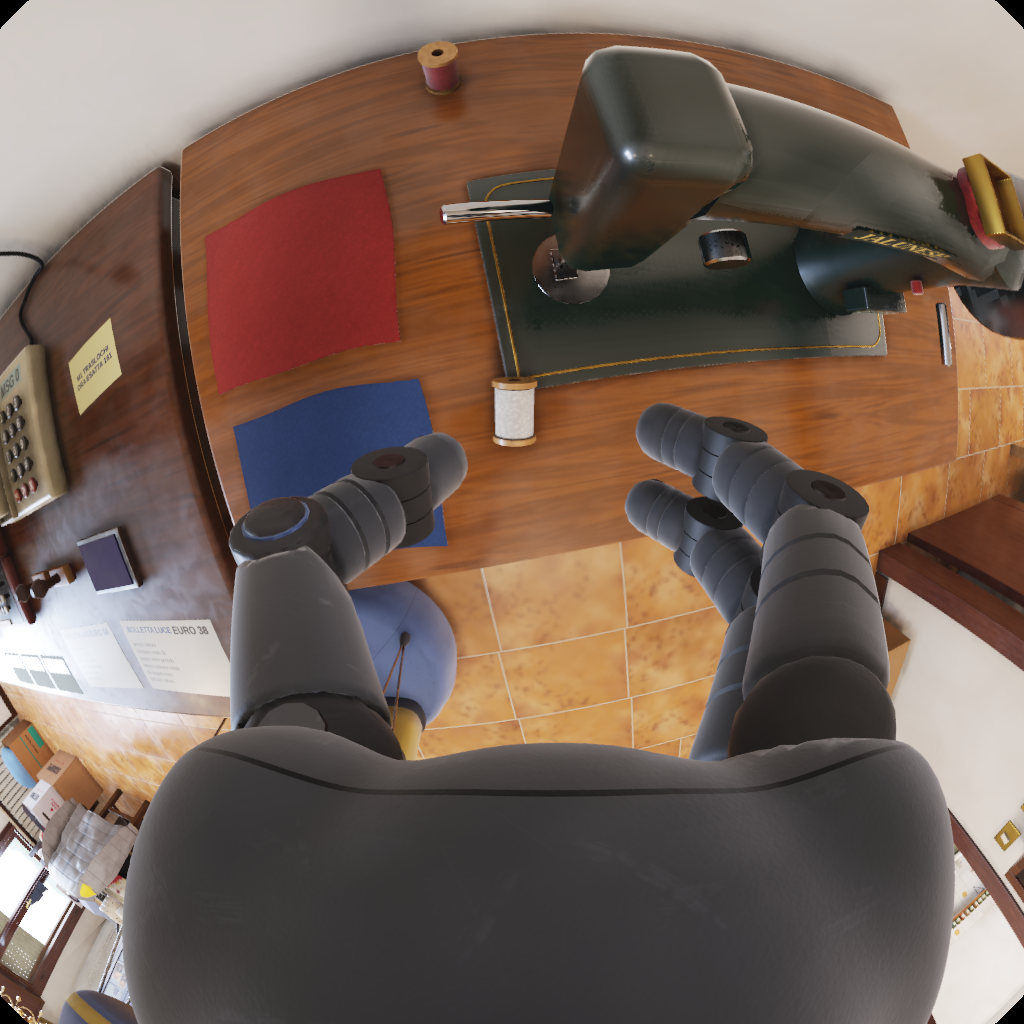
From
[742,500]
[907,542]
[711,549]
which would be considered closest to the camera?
[742,500]

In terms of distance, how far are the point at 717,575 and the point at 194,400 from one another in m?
0.491

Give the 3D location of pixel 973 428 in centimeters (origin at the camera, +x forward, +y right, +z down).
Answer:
(106.8, 209.0, -37.8)

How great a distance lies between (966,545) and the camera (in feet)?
3.126

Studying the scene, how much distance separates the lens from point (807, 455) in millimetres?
334

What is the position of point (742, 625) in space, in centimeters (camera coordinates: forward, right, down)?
(9.2, 5.7, 2.8)

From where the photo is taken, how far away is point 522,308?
0.958ft

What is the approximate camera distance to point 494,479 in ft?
1.103

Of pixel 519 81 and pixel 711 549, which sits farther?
pixel 519 81

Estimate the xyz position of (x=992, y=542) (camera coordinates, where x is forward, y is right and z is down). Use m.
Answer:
(0.887, 1.897, 0.120)

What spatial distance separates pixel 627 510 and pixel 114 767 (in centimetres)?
363.9

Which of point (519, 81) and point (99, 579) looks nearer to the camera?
point (519, 81)

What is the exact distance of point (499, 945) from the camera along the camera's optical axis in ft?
0.052

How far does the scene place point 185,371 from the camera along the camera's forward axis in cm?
34.2

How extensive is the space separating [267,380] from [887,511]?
1850mm

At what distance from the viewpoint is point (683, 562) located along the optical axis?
0.137 metres

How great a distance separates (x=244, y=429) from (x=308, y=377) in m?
0.078

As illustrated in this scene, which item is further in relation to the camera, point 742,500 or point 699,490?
point 699,490

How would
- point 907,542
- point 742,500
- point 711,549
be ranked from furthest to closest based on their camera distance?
1. point 907,542
2. point 711,549
3. point 742,500

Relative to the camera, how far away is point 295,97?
8.73 inches

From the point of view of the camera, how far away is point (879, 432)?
32.7cm

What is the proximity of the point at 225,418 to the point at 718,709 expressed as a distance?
1.320 feet

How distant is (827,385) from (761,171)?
312 millimetres
